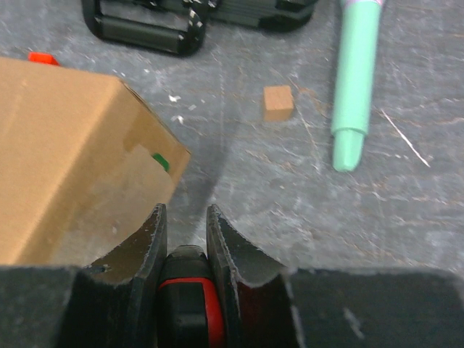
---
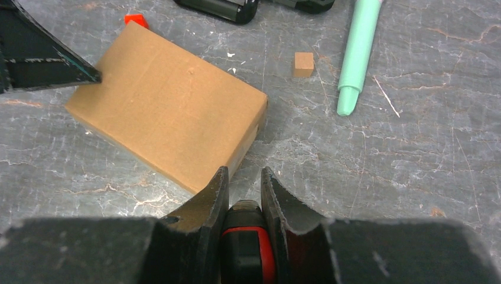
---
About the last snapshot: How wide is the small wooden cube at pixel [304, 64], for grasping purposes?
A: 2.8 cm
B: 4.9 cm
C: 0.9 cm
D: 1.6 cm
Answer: A
